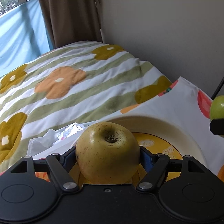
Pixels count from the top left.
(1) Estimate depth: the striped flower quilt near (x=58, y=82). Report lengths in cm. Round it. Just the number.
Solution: 62
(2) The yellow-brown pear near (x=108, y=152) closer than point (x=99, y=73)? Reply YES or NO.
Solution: YES
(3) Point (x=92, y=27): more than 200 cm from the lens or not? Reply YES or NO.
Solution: NO
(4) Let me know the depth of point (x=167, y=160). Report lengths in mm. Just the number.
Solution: 90
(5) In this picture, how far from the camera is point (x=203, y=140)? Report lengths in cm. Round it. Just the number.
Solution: 19
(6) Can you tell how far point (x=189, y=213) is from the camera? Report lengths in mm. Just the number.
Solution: 34
